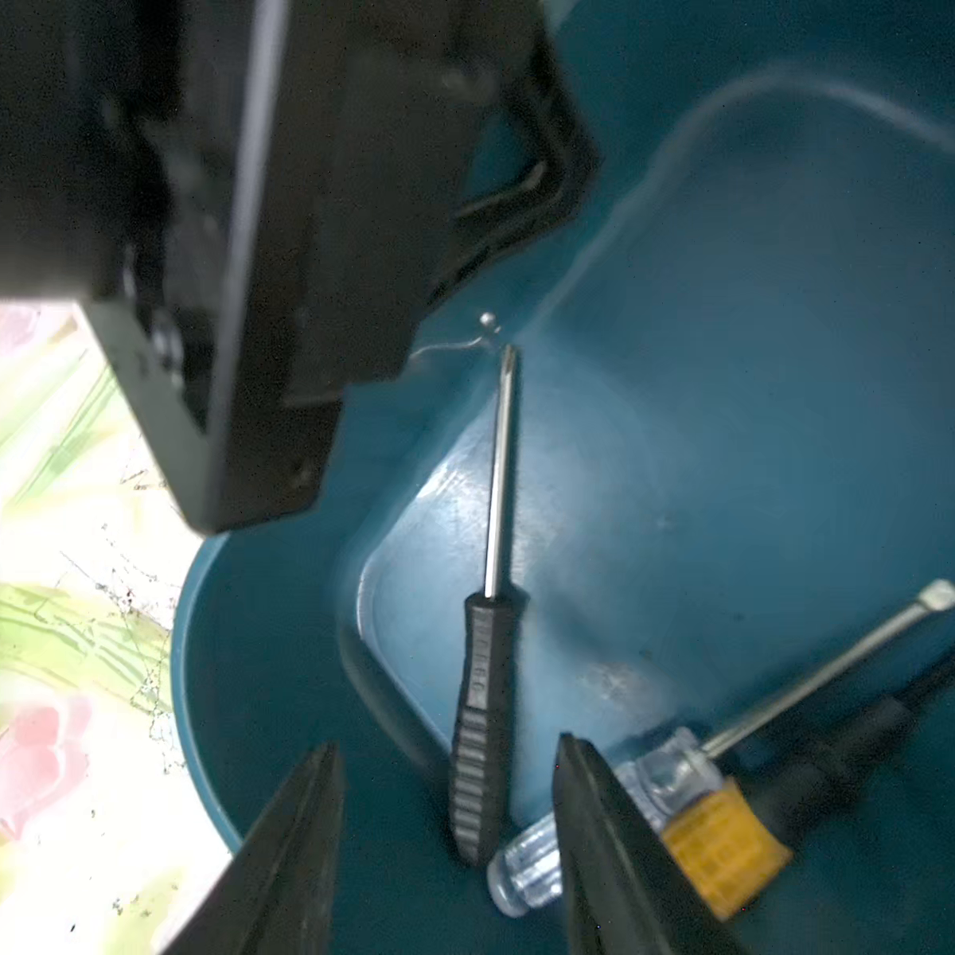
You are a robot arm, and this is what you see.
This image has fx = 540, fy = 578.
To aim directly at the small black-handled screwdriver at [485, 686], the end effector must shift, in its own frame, down.
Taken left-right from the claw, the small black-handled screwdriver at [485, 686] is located 0.5 in right.
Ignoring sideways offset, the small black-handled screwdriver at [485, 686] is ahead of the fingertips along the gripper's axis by 2.1 in.
